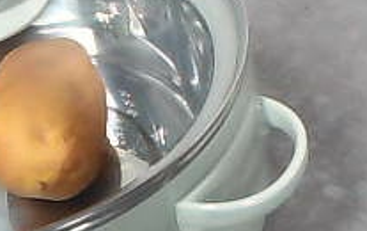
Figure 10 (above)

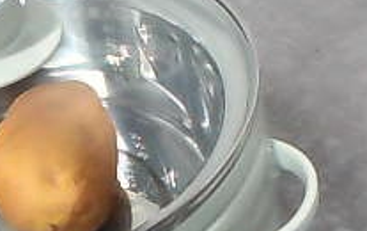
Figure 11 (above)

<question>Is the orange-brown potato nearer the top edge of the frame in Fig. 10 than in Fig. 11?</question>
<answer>Yes.</answer>
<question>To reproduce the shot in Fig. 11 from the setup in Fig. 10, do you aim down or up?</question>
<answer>Up.</answer>
